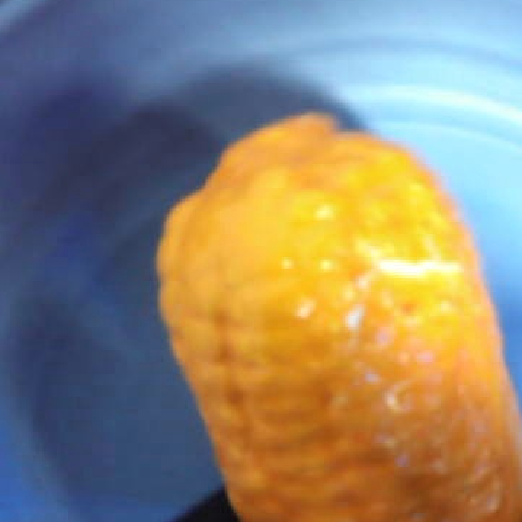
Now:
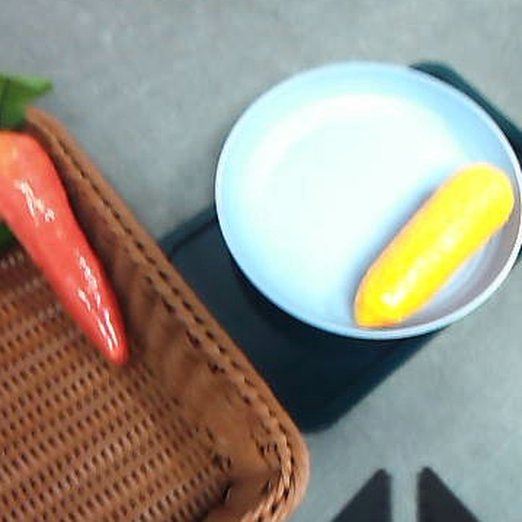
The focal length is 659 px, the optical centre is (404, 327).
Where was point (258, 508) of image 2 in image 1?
out of view
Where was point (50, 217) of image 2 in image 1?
out of view
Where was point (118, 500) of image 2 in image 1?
out of view
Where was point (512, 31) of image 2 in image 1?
out of view
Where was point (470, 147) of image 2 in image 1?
out of view
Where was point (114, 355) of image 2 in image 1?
out of view
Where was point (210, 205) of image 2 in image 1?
out of view
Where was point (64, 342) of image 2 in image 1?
out of view
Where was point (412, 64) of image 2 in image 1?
out of view
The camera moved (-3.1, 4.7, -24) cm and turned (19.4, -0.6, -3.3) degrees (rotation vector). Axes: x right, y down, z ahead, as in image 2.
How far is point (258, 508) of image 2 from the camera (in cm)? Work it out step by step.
In image 1: out of view, so can't triangulate
Estimated depth ≈ 31.8 cm
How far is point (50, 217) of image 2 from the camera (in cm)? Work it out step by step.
In image 1: out of view, so can't triangulate
Estimated depth ≈ 36.9 cm
